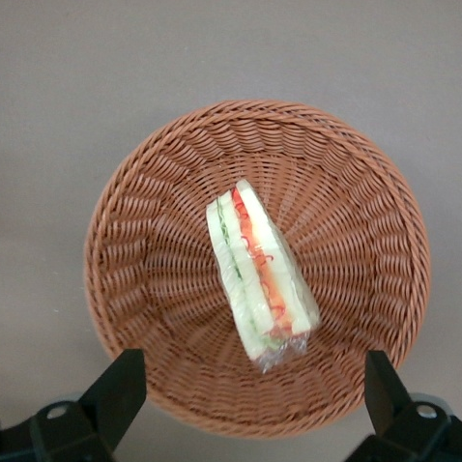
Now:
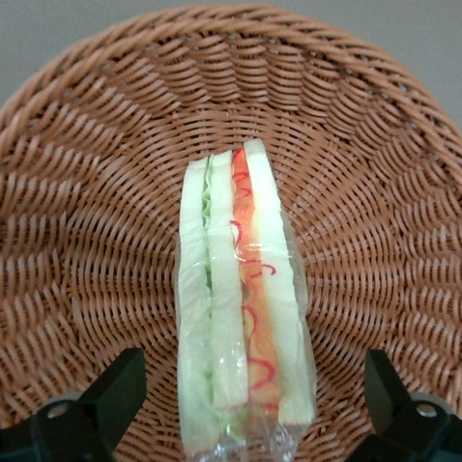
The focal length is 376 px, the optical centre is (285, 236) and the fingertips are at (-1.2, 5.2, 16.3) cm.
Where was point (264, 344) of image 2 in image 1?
[275, 297]
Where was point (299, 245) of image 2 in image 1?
[289, 236]
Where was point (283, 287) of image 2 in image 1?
[279, 265]
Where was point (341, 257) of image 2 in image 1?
[321, 235]
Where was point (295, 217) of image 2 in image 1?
[283, 219]
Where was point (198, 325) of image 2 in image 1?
[239, 298]
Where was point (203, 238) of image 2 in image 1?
[228, 251]
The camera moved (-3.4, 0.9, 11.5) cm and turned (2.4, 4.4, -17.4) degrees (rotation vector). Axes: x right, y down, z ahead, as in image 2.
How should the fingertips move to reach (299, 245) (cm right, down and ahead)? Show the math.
Match in image 1: (289, 236)
Lens distortion: small
Without the rotation = (289, 236) rotated by (-2.4, -4.4, 17.4) degrees = (258, 248)
Parallax in x = 258 - 299 = -41 px
Pixels from centre = 258 - 285 = -27 px
Depth = (focal length * move right - pixels from centre * move ahead) / parallax = (376 * (-3.4) - (-27) * 11.5) / (-41) = (-1278.4 - (-310.5)) / (-41) = -967.9 / (-41) = 23.6 cm
Right of the camera = (x - centre x) * depth / focal length = (299 - 285) * 23.6 / 376 = 0.9 cm
Down from the camera = (y - centre y) * depth / focal length = (245 - 236) * 23.6 / 376 = 0.6 cm
From the fingertips = (right, down, depth) - fingertips = (0.9, 0.6, 23.6) - (-1.2, 5.2, 16.3) = (2.1, -4.6, 7.3) cm
Between the fingers? no
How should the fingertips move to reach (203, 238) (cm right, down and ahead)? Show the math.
Match in image 1: (228, 251)
Lens distortion: small
Without the rotation = (228, 251) rotated by (-2.4, -4.4, 17.4) degrees = (194, 244)
Parallax in x = 194 - 203 = -9 px, too small to triangulate
Estimated depth ≈ 16.4 cm
Right of the camera = (x - centre x) * depth / focal length = (203 - 285) * 16.4 / 376 = -3.6 cm
Down from the camera = (y - centre y) * depth / focal length = (238 - 236) * 16.4 / 376 = 0.1 cm
From the fingertips = (right, down, depth) - fingertips = (-3.6, 0.1, 16.4) - (-1.2, 5.2, 16.3) = (-2.4, -5.1, 0.1) cm
Between the fingers? no
